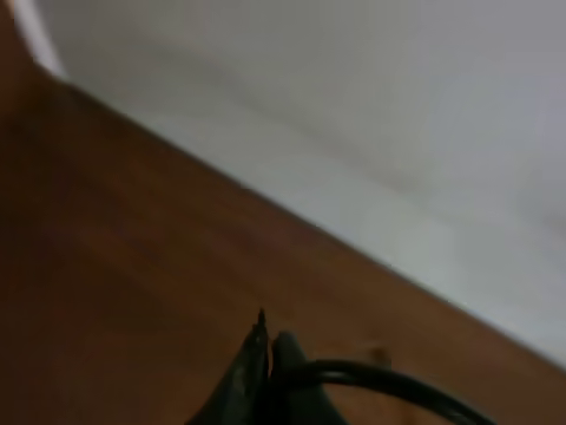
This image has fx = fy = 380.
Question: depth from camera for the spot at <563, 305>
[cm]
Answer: Maybe 34.1 cm.

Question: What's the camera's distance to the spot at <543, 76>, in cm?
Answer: About 20.5 cm from the camera.

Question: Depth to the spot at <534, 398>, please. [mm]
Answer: 396 mm from the camera.

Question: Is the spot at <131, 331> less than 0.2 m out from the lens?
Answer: No

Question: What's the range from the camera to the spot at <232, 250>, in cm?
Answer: Roughly 40.6 cm.

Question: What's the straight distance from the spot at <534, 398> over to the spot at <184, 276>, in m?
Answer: The distance is about 0.383 m.

